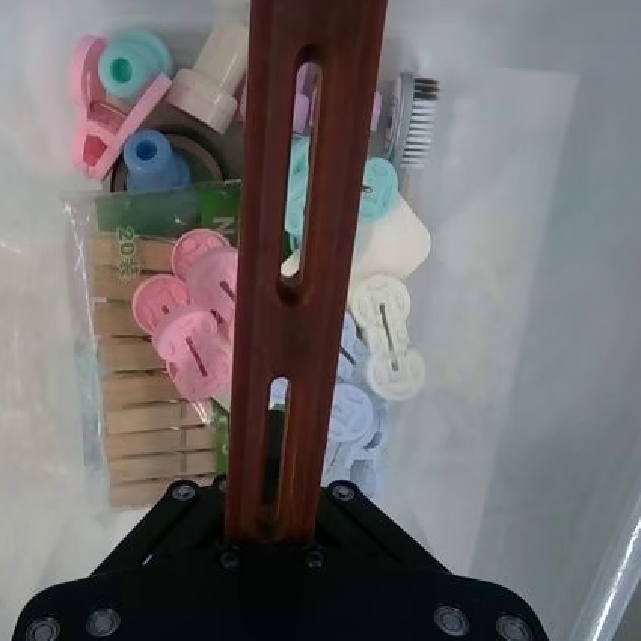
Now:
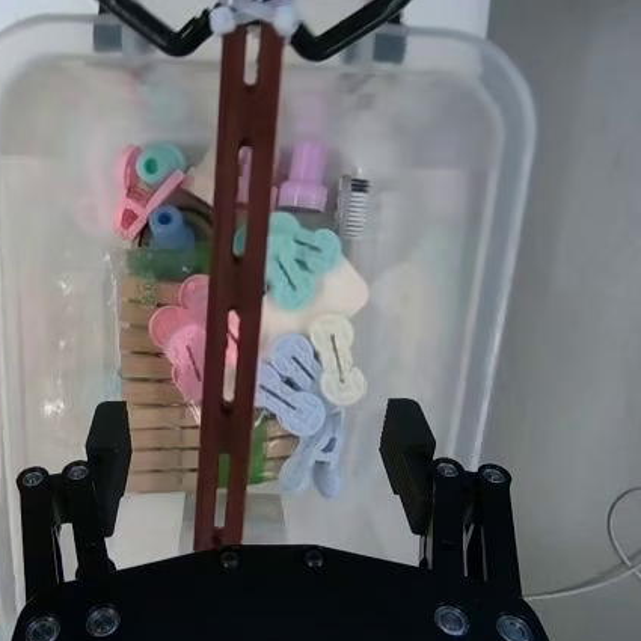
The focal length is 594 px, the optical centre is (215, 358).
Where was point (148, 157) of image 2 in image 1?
[116, 57]
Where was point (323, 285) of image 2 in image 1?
[371, 237]
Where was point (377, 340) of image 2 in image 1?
[436, 303]
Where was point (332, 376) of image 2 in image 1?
[382, 361]
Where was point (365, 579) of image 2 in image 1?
on the gripper
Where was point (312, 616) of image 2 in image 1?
on the gripper
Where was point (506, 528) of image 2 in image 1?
on the gripper
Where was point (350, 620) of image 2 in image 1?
on the gripper
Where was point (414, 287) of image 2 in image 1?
[490, 232]
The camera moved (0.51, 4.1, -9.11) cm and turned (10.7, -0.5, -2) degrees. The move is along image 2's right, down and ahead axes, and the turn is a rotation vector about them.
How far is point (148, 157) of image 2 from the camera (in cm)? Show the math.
Match in image 1: (116, 57)
Lens distortion: small
Without the rotation = (116, 57) rotated by (-10.7, 0.5, 2) degrees = (136, 183)
Disparity in y = 183 - 157 = 26 px
Pixels from centre = 183 - 358 = -175 px
Depth = (focal length × move down - pixels from centre × move ahead) / disparity = (594 × 4.1 - (-175) × (-9.11)) / 26 = (2435.4 - 1594.25) / 26 = 841.15 / 26 = 32.4 cm
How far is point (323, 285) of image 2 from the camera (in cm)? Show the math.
Match in image 1: (371, 237)
Lens distortion: small
Without the rotation = (371, 237) rotated by (-10.7, 0.5, 2) degrees = (376, 355)
Disparity in y = 355 - 285 = 70 px
Pixels from centre = 355 - 358 = -3 px
Depth = (focal length × move down - pixels from centre × move ahead) / disparity = (594 × 4.1 - (-3) × (-9.11)) / 70 = (2435.4 - 27.33) / 70 = 2408.07 / 70 = 34.4 cm
